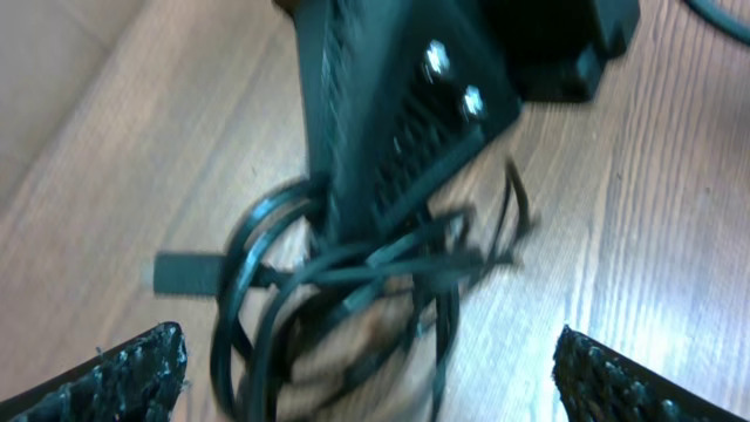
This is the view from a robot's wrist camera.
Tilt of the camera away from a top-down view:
13 degrees
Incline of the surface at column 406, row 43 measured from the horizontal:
50 degrees
